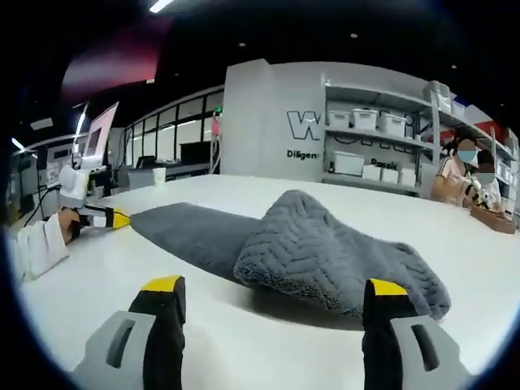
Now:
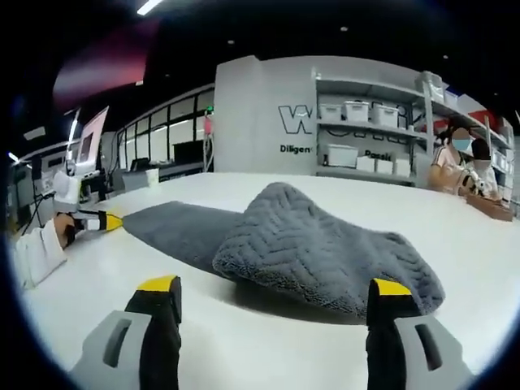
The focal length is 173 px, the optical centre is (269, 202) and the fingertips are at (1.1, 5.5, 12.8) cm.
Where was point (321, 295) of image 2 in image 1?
[342, 303]
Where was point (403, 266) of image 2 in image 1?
[412, 275]
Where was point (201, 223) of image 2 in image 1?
[215, 227]
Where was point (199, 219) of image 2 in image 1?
[212, 223]
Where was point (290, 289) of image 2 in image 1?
[313, 298]
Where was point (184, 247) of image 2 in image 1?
[197, 251]
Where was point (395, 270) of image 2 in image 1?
[405, 280]
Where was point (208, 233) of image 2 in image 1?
[223, 238]
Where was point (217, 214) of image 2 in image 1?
[228, 218]
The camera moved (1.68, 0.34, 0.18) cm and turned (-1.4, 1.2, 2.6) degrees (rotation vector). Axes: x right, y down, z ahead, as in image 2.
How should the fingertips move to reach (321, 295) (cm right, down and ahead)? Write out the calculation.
In image 1: (342, 303)
Lens distortion: too large to triangulate
Depth by eye ~ 12.5 cm
Right of the camera ~ 4.4 cm
Down from the camera ~ 7.9 cm
From the fingertips = (right, down, depth) - fingertips = (4.4, 7.9, 12.5) - (1.1, 5.5, 12.8) = (3.3, 2.4, -0.3) cm
If I closed now, would that point be between the fingertips? no
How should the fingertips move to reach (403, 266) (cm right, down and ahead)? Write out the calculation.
In image 1: (412, 275)
Lens distortion: too large to triangulate
Depth by eye ~ 14.9 cm
Right of the camera ~ 15.9 cm
Down from the camera ~ 7.6 cm
From the fingertips = (right, down, depth) - fingertips = (15.9, 7.6, 14.9) - (1.1, 5.5, 12.8) = (14.8, 2.1, 2.1) cm
If I closed now, would that point be between the fingertips? no
